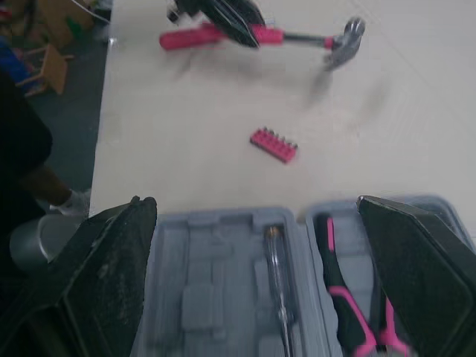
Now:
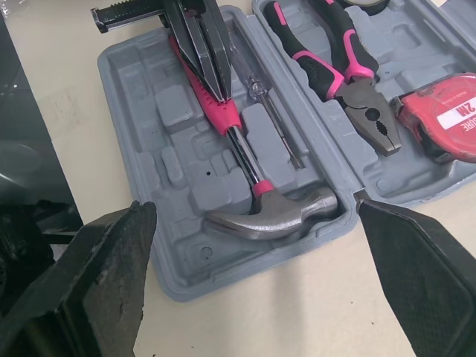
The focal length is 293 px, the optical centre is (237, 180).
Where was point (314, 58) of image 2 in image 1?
[351, 304]
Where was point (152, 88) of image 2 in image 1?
[187, 265]
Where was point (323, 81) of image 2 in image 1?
[352, 336]
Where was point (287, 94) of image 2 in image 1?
[310, 340]
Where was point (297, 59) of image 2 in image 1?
[333, 295]
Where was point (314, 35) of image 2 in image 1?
[360, 264]
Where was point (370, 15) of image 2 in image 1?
hidden
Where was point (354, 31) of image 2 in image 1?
hidden
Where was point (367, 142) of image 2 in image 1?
out of view
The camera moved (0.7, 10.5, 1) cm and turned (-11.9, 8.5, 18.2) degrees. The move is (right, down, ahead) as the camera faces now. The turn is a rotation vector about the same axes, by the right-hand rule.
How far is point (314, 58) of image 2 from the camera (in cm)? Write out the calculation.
In image 1: (351, 304)
Lens distortion: small
Corrected for the turn = (351, 304) rotated by (11.9, -8.5, -18.2) degrees = (320, 203)
Shift in y = 203 - 58 = 145 px
Pixels from centre = 203 - 180 = 23 px
Depth = (focal length * move down - pixels from centre * move ahead) / shift = (293 * 10.5 - 23 * 1) / 145 = (3076.5 - 23) / 145 = 3053.5 / 145 = 21.1 cm
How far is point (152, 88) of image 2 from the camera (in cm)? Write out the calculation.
In image 1: (187, 265)
Lens distortion: small
Corrected for the turn = (187, 265) rotated by (11.9, -8.5, -18.2) degrees = (164, 222)
Shift in y = 222 - 88 = 134 px
Pixels from centre = 222 - 180 = 42 px
Depth = (focal length * move down - pixels from centre * move ahead) / shift = (293 * 10.5 - 42 * 1) / 134 = (3076.5 - 42) / 134 = 3034.5 / 134 = 22.6 cm
